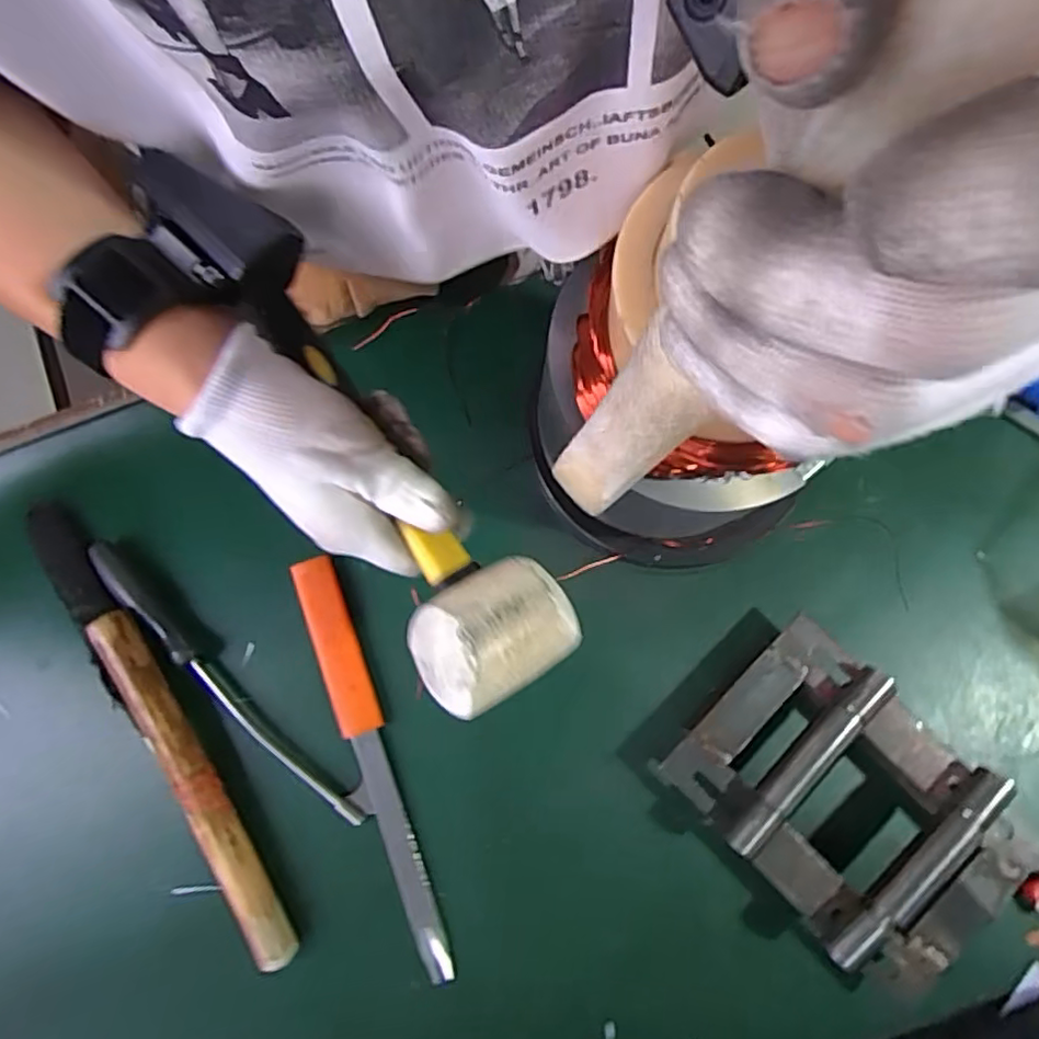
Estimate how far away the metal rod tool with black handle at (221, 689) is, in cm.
42.7
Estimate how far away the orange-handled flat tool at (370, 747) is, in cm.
42.9
